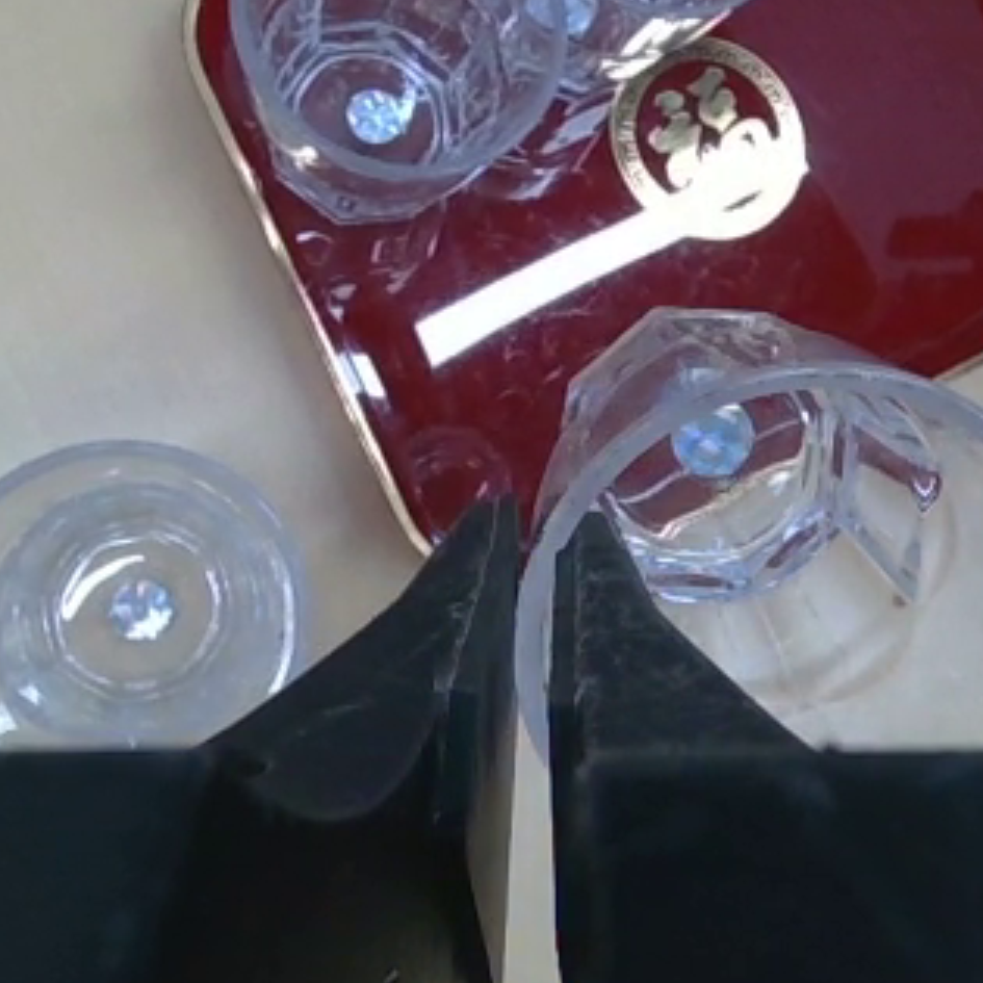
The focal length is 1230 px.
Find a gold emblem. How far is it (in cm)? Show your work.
Position in the image: (709, 123)
Opposite edges: (657, 63), (765, 224)
Span in the image = √((765 − 657)² + (224 − 63)²) = 194 px
Real span ≈ 5.1 cm
Depth = focal length × real span / span in the image = 1230 × 5.1 / 194 = 32.3 cm
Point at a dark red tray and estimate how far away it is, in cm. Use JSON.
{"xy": [978, 195], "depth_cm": 34.8}
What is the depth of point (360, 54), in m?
0.28
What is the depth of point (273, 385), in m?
0.28
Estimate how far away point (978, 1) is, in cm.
35.5
